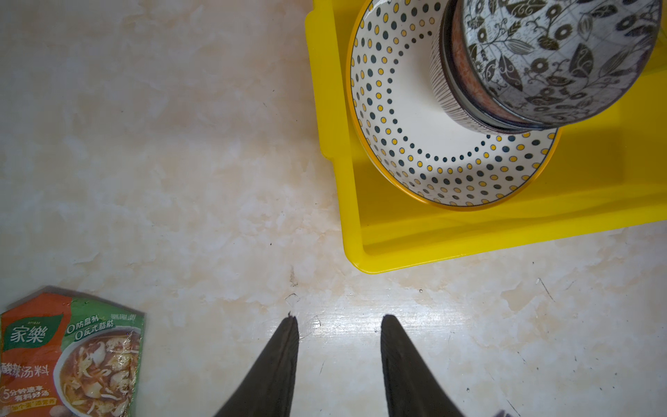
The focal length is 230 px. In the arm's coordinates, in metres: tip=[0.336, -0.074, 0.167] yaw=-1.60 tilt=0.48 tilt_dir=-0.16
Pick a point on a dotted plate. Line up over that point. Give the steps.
Dotted plate: at (407, 144)
Where the gripper would land: (324, 251)
Error right in the picture ≈ 0.077 m
Error up in the picture ≈ 0.099 m
Picture right, in the arm's axes = (cos(yaw), sin(yaw)) = (cos(-1.60), sin(-1.60)) = (-0.029, -1.000)
Picture up, in the arm's axes = (-sin(yaw), cos(yaw)) = (1.000, -0.029)
Move = error right * picture right + error up * picture up = 0.077 * (-0.029, -1.000) + 0.099 * (1.000, -0.029) = (0.097, -0.080) m
Goal = tip + move = (0.336, -0.074) + (0.097, -0.080) = (0.433, -0.154) m
Length of the move = sqrt(0.097^2 + (-0.080)^2) = 0.126 m
Already lined up (within 0.02 m)? 0.126 >= 0.02, so no
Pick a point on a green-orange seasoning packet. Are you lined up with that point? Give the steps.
Green-orange seasoning packet: at (68, 357)
Where the gripper would land: (324, 251)
Error right in the picture ≈ -0.244 m
Error up in the picture ≈ -0.087 m
Picture right, in the arm's axes = (cos(yaw), sin(yaw)) = (cos(-1.60), sin(-1.60)) = (-0.029, -1.000)
Picture up, in the arm's axes = (-sin(yaw), cos(yaw)) = (1.000, -0.029)
Move = error right * picture right + error up * picture up = -0.244 * (-0.029, -1.000) + (-0.087) * (1.000, -0.029) = (-0.080, 0.247) m
Goal = tip + move = (0.336, -0.074) + (-0.080, 0.247) = (0.256, 0.173) m
Length of the move = sqrt((-0.080)^2 + 0.247^2) = 0.260 m
Lined up (within 0.02 m)? 0.260 >= 0.02, so no
